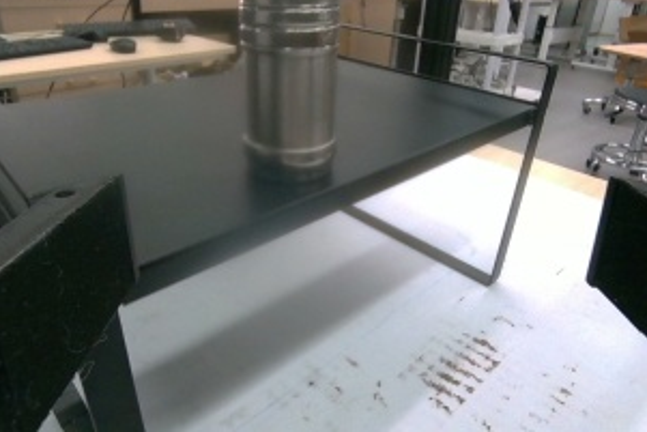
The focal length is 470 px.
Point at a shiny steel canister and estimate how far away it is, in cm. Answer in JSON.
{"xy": [289, 11], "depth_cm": 17.2}
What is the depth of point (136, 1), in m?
1.748
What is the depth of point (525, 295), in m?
0.373
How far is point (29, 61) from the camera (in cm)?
118.6
